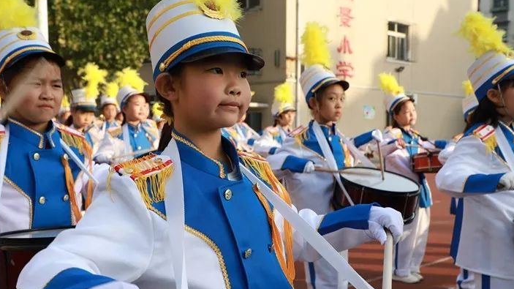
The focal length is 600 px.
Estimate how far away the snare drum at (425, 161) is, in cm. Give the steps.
Endpoints: (411, 164), (442, 164)
Physical size ≈ 37.0 cm
Size in the image = 442 - 411 = 31 px
Depth = focal length · physical size / size in the image = 600 · 37.0 / 31 = 716.1 cm
